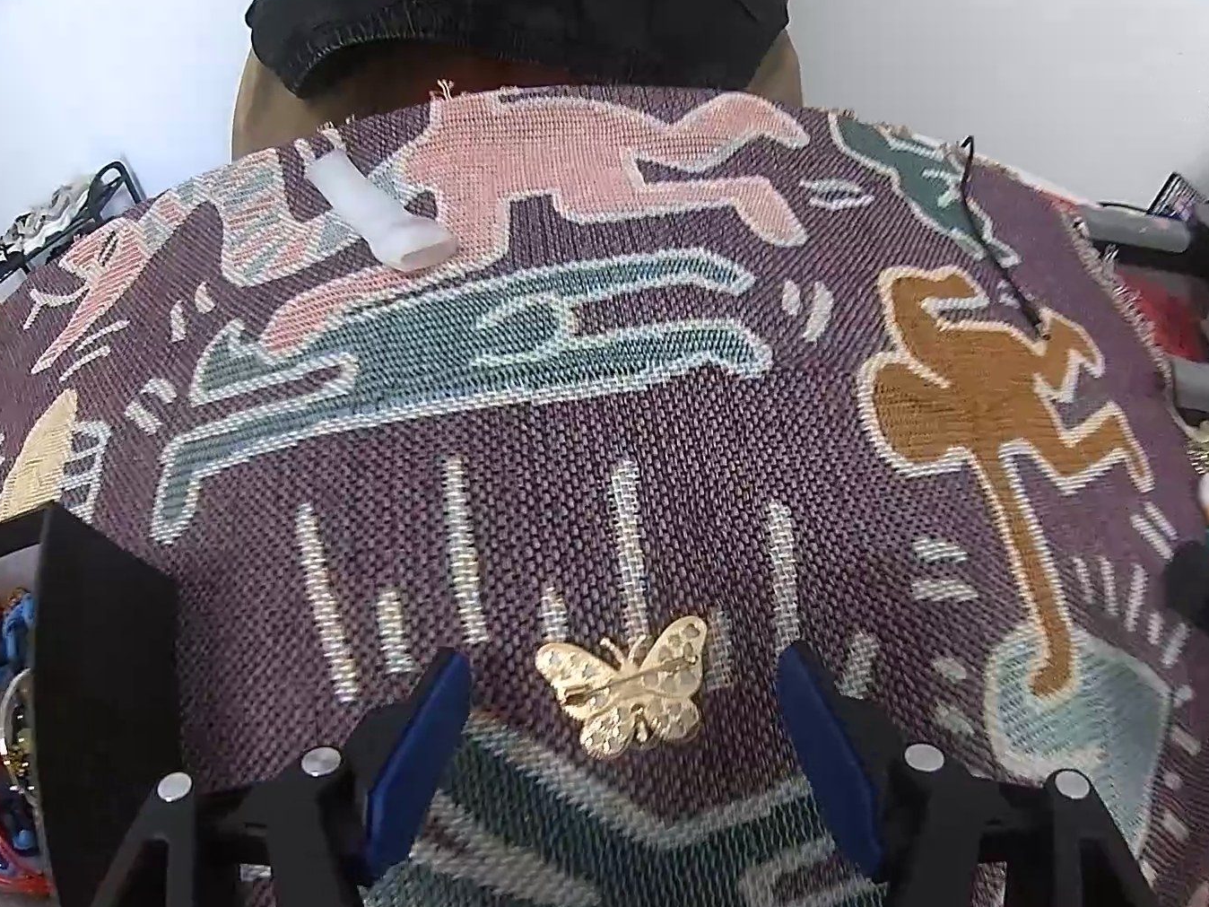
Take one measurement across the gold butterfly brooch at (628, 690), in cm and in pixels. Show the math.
True span ≈ 3.6 cm
Edge pixels: (558, 705), (704, 676)
Span in the image = √((704 - 558)² + (705 - 676)²) = 149 px
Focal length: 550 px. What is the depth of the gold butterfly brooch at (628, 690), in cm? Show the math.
Distance from the camera = focal length × true span / span in the image = 550 × 3.6 / 149 = 13.3 cm
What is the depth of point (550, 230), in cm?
20.6
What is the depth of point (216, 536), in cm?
14.0
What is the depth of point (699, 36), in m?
0.33
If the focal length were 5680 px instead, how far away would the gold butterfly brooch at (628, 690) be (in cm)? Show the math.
Distance from the camera = focal length × true span / span in the image = 5680 × 3.6 / 149 = 137.2 cm
